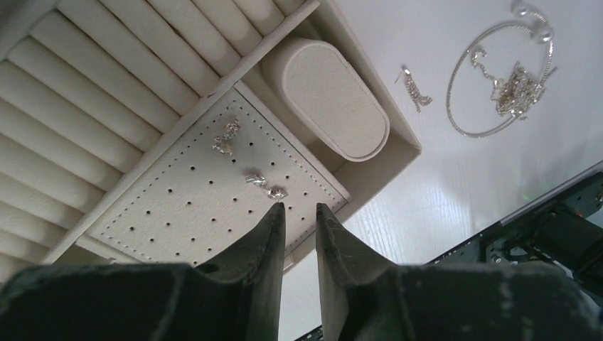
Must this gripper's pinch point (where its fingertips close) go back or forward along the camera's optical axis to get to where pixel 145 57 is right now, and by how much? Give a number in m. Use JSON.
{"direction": "back", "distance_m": 0.021}

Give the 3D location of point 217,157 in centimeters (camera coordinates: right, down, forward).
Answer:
(-4.2, -0.7, 15.1)

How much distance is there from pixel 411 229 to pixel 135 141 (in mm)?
292

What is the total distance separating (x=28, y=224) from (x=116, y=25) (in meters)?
0.103

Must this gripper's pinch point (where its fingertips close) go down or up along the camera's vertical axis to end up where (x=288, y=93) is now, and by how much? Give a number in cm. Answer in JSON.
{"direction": "up", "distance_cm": 5.3}

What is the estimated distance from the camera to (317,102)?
14.4cm

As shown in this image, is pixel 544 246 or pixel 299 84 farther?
pixel 544 246

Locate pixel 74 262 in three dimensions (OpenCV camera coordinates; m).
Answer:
(-0.119, 0.047, 0.157)

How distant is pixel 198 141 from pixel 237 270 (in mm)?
91

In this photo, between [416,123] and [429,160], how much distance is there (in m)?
0.048

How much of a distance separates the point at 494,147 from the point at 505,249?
0.540ft

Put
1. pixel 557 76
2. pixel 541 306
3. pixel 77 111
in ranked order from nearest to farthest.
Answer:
1. pixel 541 306
2. pixel 77 111
3. pixel 557 76

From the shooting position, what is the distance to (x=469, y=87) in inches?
10.91

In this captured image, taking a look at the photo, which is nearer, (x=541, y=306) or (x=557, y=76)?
(x=541, y=306)

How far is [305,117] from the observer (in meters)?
0.144

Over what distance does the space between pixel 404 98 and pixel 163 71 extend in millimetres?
195

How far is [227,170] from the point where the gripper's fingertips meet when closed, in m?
0.042

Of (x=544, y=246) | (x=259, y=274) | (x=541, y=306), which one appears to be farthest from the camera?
(x=544, y=246)

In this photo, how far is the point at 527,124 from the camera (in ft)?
1.063

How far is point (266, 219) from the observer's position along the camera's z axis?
119 mm

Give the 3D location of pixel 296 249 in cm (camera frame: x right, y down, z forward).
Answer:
(-0.4, 4.9, 19.1)

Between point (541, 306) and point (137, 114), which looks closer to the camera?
point (541, 306)

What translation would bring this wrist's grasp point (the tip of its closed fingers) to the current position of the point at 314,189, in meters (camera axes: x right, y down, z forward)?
(0.008, -0.007, 0.028)

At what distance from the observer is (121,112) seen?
0.135 m

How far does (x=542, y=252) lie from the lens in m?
0.390

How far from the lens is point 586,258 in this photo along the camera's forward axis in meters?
0.339

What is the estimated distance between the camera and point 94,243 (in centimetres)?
14.9
